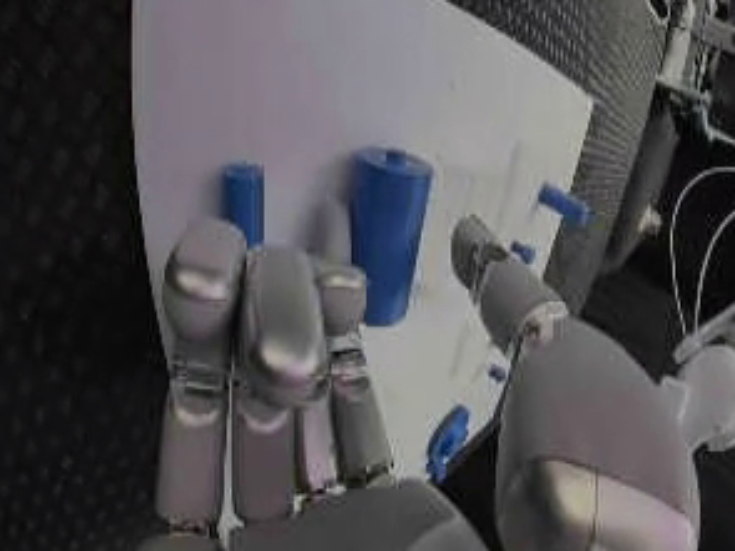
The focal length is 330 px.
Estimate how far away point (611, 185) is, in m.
0.495
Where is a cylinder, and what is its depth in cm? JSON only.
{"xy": [392, 188], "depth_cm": 12.2}
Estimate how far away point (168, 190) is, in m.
0.092
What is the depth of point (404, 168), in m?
0.125
